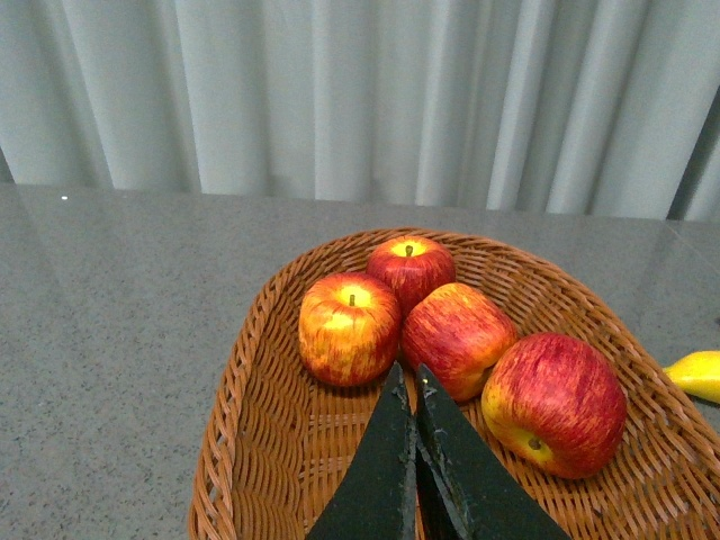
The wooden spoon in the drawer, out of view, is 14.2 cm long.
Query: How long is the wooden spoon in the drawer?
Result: The wooden spoon in the drawer is 14.2 cm long.
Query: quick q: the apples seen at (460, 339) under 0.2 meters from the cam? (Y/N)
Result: N.
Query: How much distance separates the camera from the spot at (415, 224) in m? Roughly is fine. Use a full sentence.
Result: In camera coordinates, the spot at (415, 224) has a depth of 0.58 meters.
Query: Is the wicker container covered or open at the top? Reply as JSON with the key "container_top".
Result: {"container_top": "open"}
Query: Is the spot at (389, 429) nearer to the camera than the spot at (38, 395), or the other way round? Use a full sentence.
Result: Of the spot at (38, 395) and the spot at (389, 429), the shallower in depth is the spot at (389, 429).
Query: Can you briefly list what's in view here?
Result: Apples, wicker basket, dark gripper, speckled grey surface, pale curtain, yellow object
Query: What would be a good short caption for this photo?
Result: Robot gripper reaching into a fruit basket
